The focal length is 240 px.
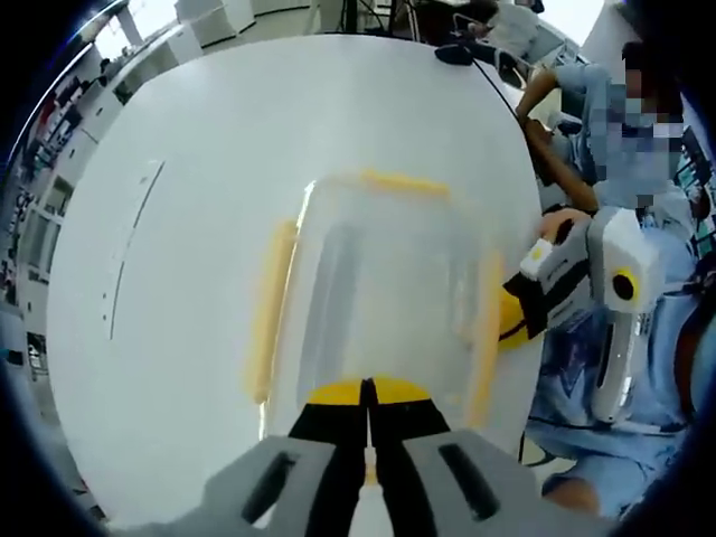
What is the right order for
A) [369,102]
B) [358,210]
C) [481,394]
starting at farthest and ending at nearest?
[369,102] > [358,210] > [481,394]

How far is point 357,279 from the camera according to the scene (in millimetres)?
213

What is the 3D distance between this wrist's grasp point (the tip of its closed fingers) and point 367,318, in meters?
0.081

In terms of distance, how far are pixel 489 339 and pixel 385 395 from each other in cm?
8.2

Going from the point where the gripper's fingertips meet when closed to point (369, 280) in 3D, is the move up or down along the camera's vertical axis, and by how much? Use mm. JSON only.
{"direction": "up", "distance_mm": 38}

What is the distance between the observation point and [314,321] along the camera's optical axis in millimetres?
203

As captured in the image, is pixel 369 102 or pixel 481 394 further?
pixel 369 102

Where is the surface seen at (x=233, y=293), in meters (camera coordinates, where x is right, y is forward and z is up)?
(-0.129, 0.208, -0.026)

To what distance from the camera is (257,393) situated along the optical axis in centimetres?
11.7

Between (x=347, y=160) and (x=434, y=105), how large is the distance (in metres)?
0.174

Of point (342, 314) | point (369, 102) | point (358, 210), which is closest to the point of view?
point (342, 314)

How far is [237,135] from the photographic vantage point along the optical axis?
259 mm

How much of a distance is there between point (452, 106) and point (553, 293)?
302 millimetres

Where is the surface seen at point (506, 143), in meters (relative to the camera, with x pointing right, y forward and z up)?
(0.211, 0.267, 0.182)

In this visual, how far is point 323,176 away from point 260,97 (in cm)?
21.8

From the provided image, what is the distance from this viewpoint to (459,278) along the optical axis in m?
0.216

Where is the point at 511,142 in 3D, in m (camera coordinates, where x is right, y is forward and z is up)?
(0.225, 0.269, 0.188)

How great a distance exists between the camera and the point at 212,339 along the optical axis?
0.195m

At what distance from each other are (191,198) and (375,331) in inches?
10.76

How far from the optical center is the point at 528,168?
0.845 ft

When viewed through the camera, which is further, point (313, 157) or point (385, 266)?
point (313, 157)

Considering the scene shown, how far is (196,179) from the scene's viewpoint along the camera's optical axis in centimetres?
24.1

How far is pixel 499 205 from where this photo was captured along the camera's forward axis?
238 millimetres

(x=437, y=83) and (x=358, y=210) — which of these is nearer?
(x=358, y=210)

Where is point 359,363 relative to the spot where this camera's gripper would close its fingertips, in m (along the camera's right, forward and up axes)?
(-0.001, 0.071, -0.034)

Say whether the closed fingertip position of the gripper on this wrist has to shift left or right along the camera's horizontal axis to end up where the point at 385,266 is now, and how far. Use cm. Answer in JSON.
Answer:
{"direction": "right", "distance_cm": 2.3}

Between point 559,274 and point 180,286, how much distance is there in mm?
357
